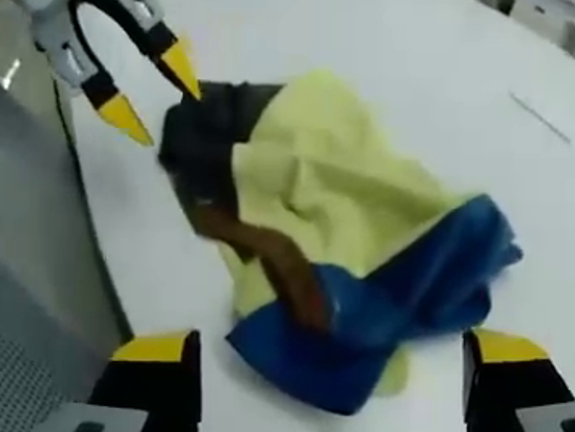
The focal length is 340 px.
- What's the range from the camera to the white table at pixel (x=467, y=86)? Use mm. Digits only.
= 432
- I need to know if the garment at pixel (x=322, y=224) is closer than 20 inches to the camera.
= yes
